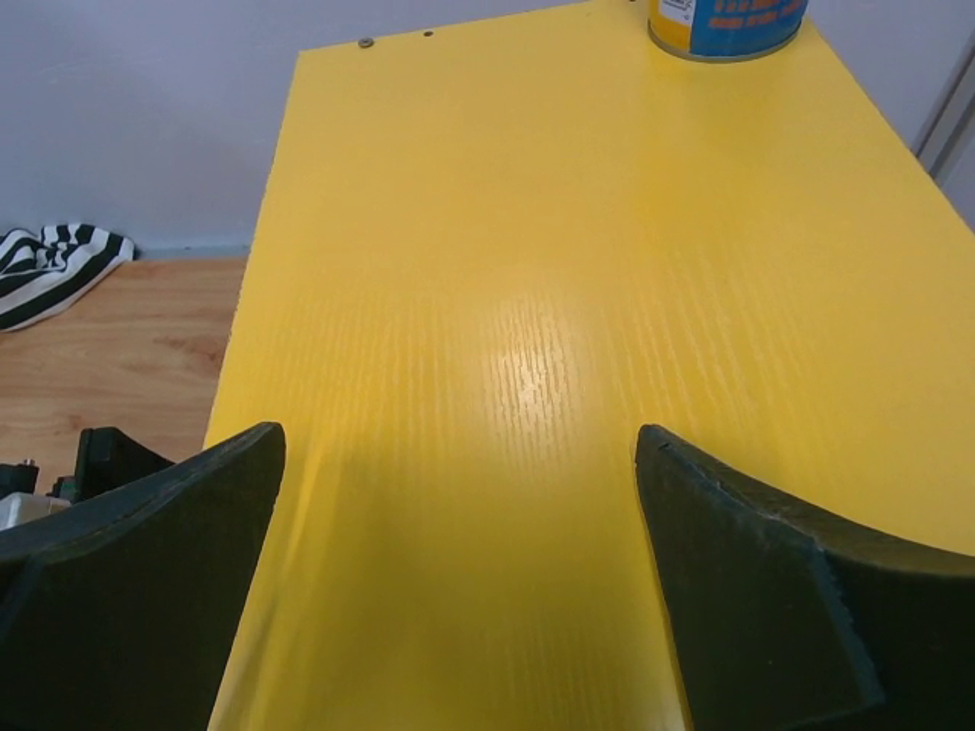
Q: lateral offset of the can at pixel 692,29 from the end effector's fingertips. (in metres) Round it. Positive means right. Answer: 0.09
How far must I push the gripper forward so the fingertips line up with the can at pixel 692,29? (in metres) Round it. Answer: 0.18
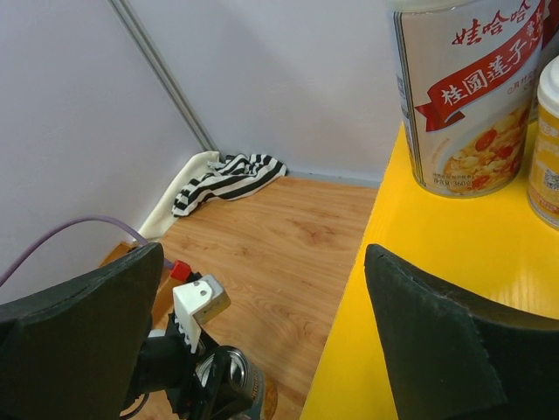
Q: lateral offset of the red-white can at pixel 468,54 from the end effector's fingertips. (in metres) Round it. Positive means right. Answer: 0.09
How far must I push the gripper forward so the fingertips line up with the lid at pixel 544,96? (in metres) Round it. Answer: 0.04
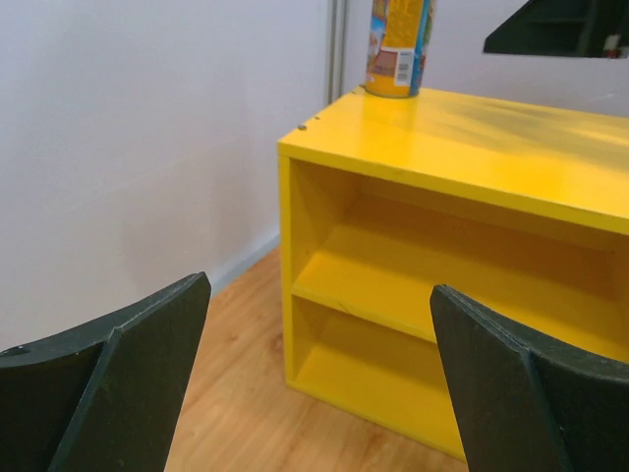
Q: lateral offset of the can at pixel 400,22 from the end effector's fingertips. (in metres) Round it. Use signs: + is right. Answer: 0.07
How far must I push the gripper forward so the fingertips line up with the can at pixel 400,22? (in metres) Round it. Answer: 0.34
